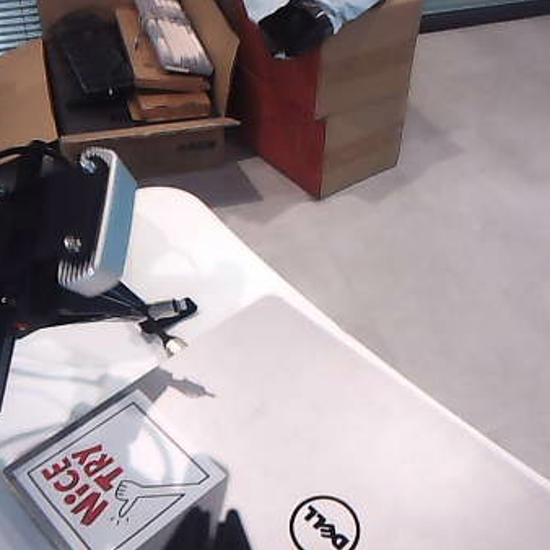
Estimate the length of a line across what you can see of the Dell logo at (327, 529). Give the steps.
Real size ≈ 3.9 cm
Endpoints: (290, 529), (358, 529)
Apparent size = 358 − 290 = 68 px
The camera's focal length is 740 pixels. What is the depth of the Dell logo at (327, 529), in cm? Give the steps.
Depth = focal length × real size / apparent size = 740 × 3.9 / 68 = 42.4 cm
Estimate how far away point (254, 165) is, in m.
1.95
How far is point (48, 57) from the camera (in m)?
2.06
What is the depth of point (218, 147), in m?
1.89
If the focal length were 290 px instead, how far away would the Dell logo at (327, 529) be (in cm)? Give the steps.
Depth = focal length × real size / apparent size = 290 × 3.9 / 68 = 16.6 cm
